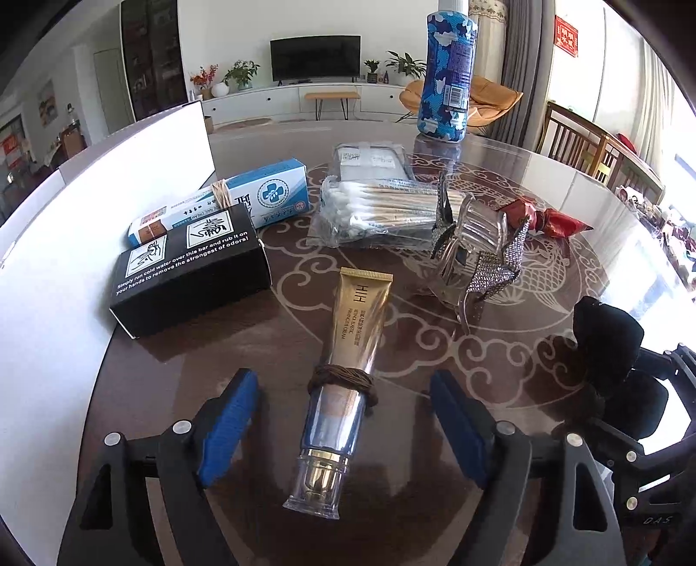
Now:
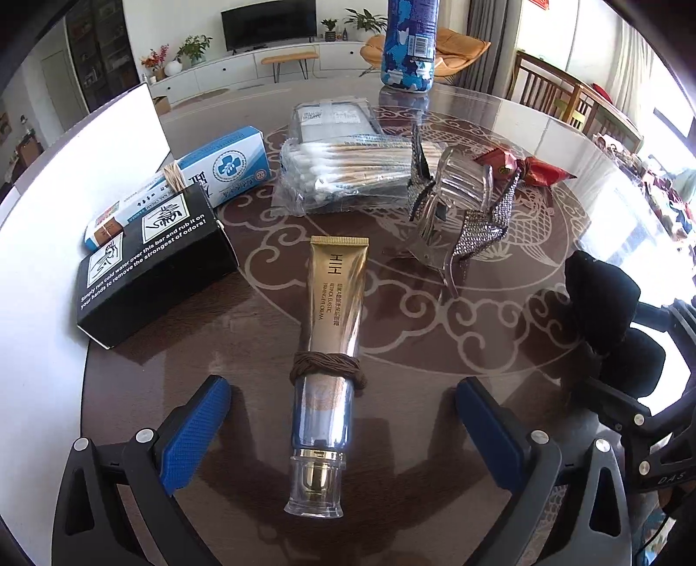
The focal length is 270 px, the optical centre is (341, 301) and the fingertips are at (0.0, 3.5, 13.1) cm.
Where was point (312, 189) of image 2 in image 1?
[347, 224]
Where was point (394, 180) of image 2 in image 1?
[421, 224]
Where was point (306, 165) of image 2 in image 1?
[343, 202]
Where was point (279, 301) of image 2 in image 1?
[305, 321]
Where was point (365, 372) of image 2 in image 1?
[377, 391]
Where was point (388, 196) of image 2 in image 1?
[415, 238]
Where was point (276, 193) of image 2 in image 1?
[313, 225]
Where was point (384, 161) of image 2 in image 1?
[414, 205]
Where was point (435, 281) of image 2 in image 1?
[451, 319]
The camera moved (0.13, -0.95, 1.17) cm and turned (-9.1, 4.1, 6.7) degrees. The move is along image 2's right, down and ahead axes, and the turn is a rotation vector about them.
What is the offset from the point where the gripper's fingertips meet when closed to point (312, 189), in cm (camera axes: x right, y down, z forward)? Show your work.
Match in image 1: (347, 224)
Lens distortion: too large to triangulate
Estimated depth ≈ 14.1 cm
Right of the camera ≈ -1.6 cm
Down from the camera ≈ -6.3 cm
From the fingertips = (right, down, depth) − fingertips = (-1.6, -6.3, 14.1) − (0.0, 3.5, 13.1) = (-1.6, -9.8, 1.0) cm
Would the fingertips close on that exact spot? no
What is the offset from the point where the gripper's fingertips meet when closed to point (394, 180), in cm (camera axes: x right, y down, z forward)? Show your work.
Match in image 1: (421, 224)
Lens distortion: too large to triangulate
Estimated depth ≈ 15.4 cm
Right of the camera ≈ 3.3 cm
Down from the camera ≈ -7.6 cm
From the fingertips = (right, down, depth) − fingertips = (3.3, -7.6, 15.4) − (0.0, 3.5, 13.1) = (3.3, -11.1, 2.3) cm
Would the fingertips close on that exact spot? no
